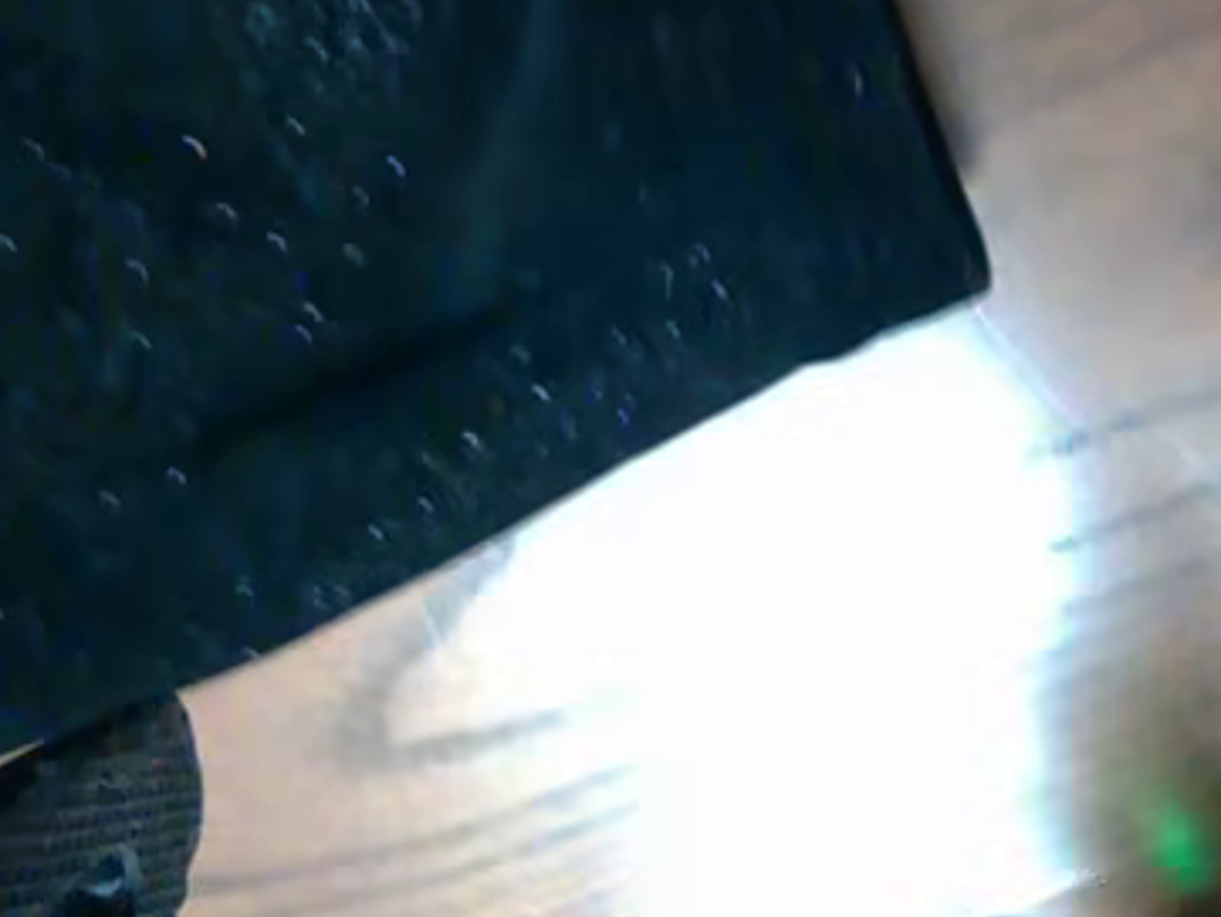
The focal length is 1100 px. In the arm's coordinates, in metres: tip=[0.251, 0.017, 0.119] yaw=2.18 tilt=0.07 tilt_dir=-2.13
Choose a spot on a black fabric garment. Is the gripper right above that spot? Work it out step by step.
Black fabric garment: at (299, 157)
Where the gripper would land: (758, 329)
Error right in the picture ≈ -0.087 m
Error up in the picture ≈ 0.033 m
Picture right, in the arm's axes = (cos(yaw), sin(yaw)) = (cos(2.18), sin(2.18)) = (-0.572, 0.820)
Picture up, in the arm's axes = (-sin(yaw), cos(yaw)) = (-0.820, -0.572)
Move = error right * picture right + error up * picture up = -0.087 * (-0.572, 0.820) + 0.033 * (-0.820, -0.572) = (0.023, -0.090) m
New position = tip + move = (0.251, 0.017) + (0.023, -0.090) = (0.274, -0.073) m
Length of the move = sqrt(0.023^2 + (-0.090)^2) = 0.093 m
Lined up (within 0.02 m)? 0.093 >= 0.02, so no
